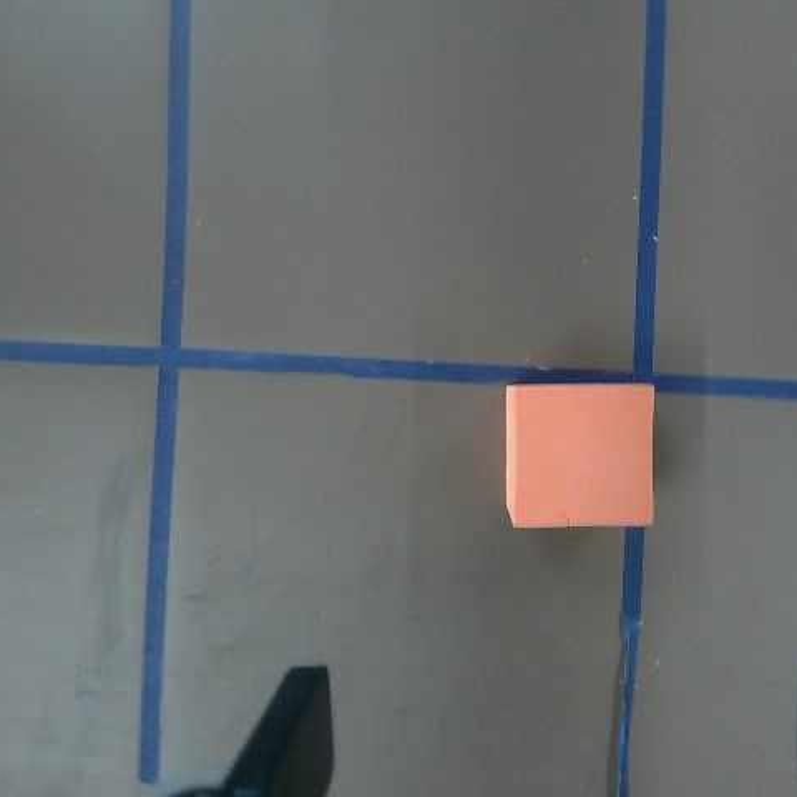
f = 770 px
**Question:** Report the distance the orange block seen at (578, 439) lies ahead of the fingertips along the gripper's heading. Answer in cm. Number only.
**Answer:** 17.0

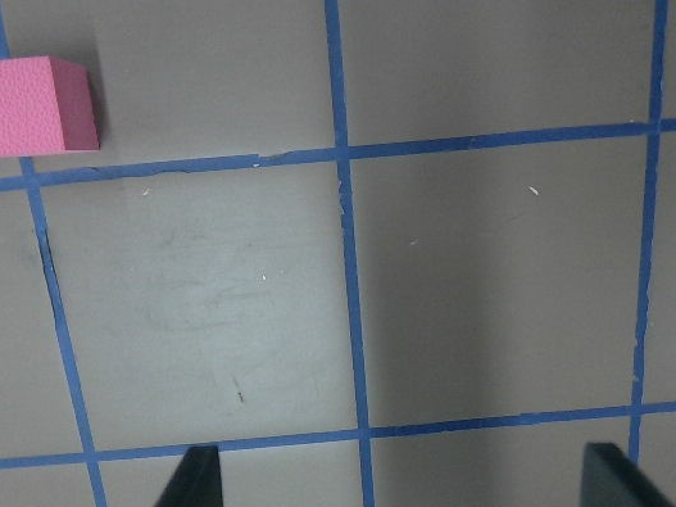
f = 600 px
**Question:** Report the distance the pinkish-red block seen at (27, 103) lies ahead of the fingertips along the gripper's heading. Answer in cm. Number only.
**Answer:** 25.3

